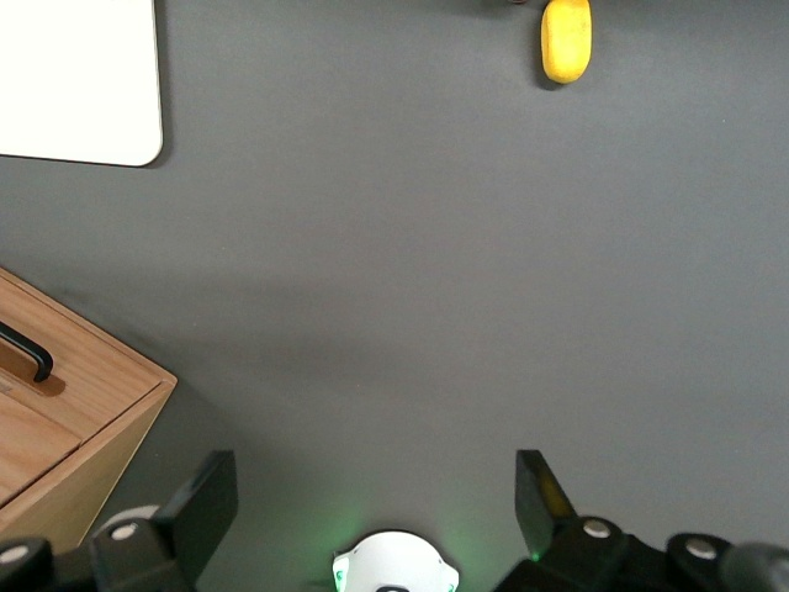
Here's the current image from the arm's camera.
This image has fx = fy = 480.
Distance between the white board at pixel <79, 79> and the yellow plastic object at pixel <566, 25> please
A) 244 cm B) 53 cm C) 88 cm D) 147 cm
B
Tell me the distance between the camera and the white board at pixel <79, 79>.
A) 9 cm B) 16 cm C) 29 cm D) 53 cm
D
